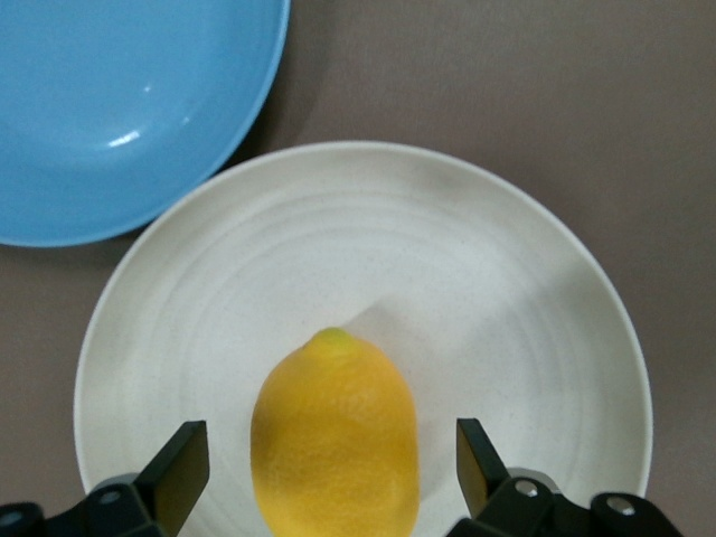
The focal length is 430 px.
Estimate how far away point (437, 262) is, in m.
0.179
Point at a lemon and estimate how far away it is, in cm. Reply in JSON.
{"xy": [333, 425], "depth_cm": 14.4}
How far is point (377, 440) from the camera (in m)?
0.145
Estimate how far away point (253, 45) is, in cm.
16.3
